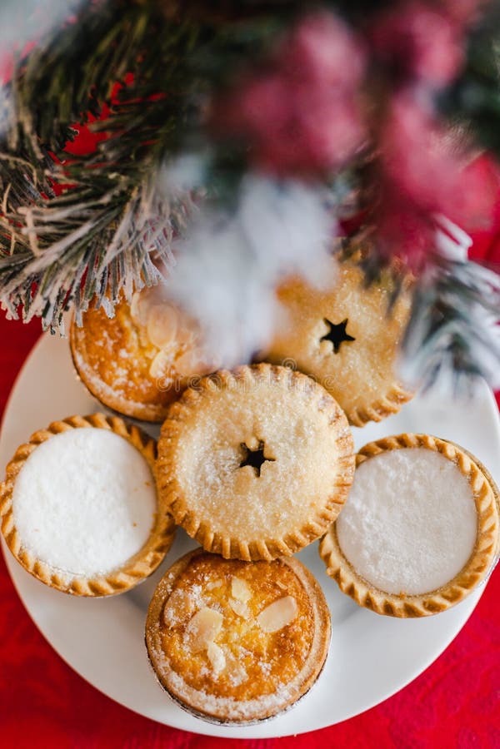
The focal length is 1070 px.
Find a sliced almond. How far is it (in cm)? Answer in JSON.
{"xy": [203, 628], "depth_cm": 38.2}
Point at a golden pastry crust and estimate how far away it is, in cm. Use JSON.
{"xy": [243, 487], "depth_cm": 37.0}
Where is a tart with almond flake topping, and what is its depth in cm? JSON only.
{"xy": [237, 636], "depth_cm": 38.0}
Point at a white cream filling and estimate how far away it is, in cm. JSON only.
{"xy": [84, 502], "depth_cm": 39.0}
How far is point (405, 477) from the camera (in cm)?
39.2
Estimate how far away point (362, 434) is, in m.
0.418
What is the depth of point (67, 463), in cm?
39.5
